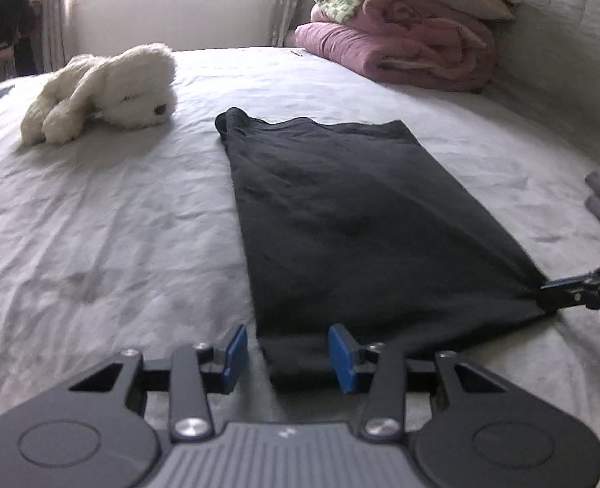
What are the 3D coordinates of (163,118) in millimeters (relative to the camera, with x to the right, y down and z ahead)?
(-192, -180, 409)

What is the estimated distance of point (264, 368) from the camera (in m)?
0.149

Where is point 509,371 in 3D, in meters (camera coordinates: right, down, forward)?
(0.123, 0.073, 0.151)

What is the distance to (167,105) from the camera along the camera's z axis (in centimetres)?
41.1

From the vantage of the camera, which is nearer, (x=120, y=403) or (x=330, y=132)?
(x=120, y=403)

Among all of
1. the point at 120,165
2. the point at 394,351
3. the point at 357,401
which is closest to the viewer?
the point at 394,351

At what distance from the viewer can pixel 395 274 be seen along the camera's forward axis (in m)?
0.203

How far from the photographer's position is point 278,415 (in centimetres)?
13.1

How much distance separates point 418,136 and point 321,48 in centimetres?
75.1

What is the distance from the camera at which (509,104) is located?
80.3 centimetres

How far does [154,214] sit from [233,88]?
0.440 metres

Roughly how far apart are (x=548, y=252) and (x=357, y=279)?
222 mm

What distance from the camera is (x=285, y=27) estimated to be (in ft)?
6.096

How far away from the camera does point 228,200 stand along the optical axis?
26.3 cm

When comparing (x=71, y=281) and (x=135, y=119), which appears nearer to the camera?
(x=71, y=281)

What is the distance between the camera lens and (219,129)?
35.9 cm

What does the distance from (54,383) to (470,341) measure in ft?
0.757

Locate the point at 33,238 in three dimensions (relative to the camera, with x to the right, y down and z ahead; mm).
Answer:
(-216, -7, 200)

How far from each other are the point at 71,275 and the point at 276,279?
0.139 m

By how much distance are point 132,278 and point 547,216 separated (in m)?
0.439

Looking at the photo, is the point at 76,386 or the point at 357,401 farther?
the point at 357,401

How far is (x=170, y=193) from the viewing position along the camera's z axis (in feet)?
0.871

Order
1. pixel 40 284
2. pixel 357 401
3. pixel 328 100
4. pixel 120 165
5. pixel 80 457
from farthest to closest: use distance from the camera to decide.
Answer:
pixel 328 100 → pixel 120 165 → pixel 40 284 → pixel 357 401 → pixel 80 457
